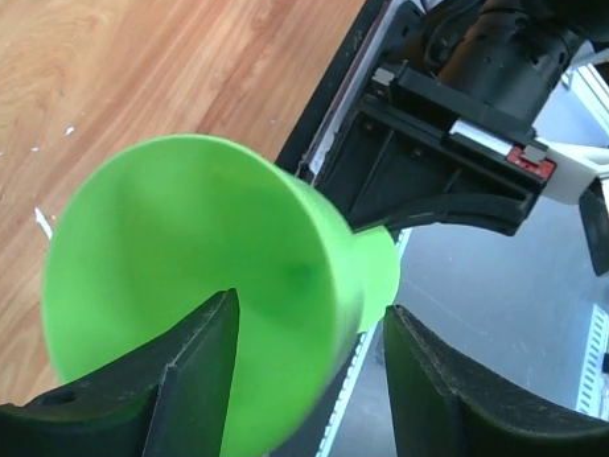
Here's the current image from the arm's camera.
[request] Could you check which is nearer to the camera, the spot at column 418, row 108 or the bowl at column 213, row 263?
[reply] The bowl at column 213, row 263
